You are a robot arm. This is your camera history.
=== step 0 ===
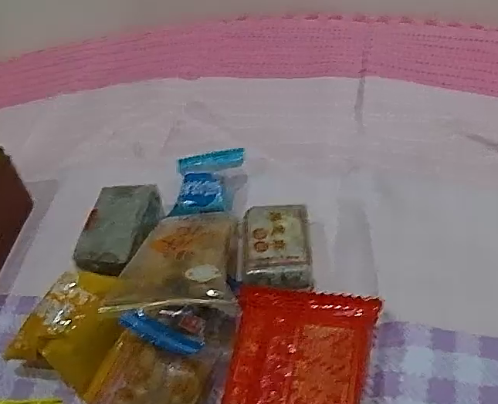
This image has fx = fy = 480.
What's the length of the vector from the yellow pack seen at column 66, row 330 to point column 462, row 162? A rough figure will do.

252 millimeters

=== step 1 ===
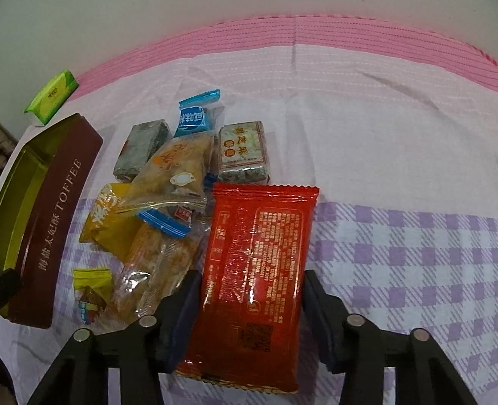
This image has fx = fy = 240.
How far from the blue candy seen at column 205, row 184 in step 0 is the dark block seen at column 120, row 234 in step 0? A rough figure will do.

56 millimeters

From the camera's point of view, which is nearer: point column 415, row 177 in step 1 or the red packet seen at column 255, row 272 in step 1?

the red packet seen at column 255, row 272 in step 1

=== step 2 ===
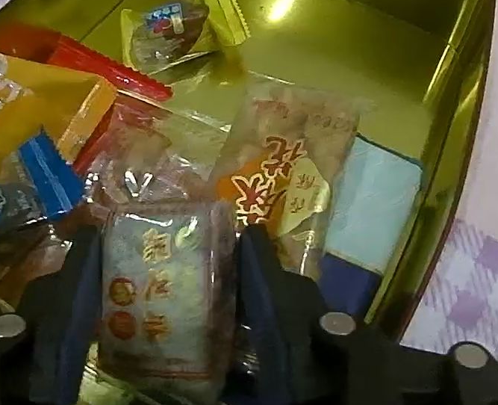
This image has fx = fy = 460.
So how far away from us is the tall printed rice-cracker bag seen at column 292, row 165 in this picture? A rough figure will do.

141 millimeters

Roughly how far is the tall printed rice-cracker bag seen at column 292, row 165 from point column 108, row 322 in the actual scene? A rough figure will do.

71 millimeters

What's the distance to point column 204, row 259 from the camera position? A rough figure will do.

103 millimeters

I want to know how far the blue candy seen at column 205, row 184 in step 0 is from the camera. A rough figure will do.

270 millimeters

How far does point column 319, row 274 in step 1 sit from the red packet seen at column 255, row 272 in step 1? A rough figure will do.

42 millimeters

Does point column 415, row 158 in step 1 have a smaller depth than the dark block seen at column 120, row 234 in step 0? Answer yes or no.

yes

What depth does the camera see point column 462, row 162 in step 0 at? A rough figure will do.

289 millimeters

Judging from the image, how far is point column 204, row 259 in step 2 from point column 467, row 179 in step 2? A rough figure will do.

130 millimeters

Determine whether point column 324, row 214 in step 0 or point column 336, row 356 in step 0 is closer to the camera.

point column 336, row 356 in step 0

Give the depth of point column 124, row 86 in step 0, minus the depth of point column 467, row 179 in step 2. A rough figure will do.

255 millimeters

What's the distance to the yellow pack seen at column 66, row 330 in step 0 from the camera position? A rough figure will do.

199 millimeters

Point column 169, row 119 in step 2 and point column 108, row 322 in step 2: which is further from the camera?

point column 169, row 119 in step 2

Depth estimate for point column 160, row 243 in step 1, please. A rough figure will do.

136 millimeters

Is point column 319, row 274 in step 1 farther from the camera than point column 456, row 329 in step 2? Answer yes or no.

no

